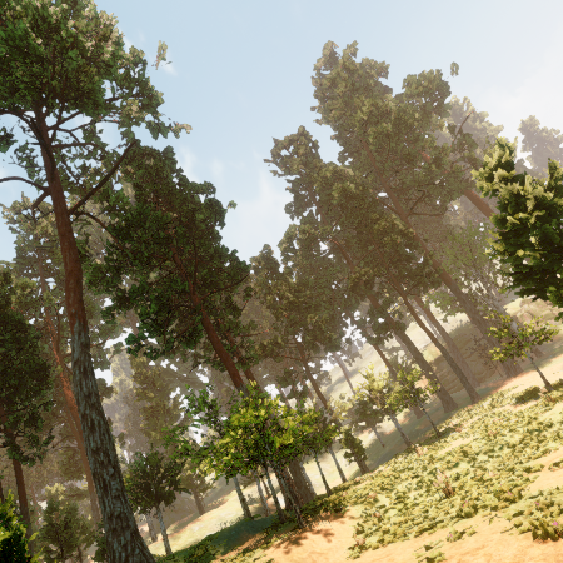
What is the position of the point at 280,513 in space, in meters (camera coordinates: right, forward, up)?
(-0.05, 17.27, -10.34)

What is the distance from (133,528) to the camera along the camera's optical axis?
725 inches

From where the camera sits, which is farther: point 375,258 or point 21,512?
point 375,258

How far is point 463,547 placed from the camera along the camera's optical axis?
29.5ft

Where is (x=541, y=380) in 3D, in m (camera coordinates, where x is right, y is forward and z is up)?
(19.23, 30.16, -7.47)

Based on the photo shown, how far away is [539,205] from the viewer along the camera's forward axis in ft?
56.7

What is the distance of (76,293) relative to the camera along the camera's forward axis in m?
25.1

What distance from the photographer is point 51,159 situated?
27580mm

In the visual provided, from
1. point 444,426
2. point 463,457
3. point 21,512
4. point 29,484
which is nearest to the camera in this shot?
point 463,457

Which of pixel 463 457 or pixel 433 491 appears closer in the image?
pixel 433 491

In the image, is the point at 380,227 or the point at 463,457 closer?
the point at 463,457

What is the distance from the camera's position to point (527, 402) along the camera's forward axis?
79.4 ft

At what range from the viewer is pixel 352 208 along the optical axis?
44556 millimetres

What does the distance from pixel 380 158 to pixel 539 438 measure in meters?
39.8

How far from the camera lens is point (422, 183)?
4519cm

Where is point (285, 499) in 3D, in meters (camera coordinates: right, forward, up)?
(0.21, 20.75, -11.66)

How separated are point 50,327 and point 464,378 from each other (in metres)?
41.3

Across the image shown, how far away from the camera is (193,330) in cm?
2310

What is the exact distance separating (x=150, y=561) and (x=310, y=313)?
2674cm

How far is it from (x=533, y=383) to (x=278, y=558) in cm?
2623

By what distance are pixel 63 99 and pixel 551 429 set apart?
34.6 meters

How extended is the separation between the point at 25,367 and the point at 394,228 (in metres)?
35.1

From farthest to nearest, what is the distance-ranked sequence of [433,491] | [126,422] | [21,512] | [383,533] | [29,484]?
[126,422] > [29,484] > [21,512] > [433,491] > [383,533]
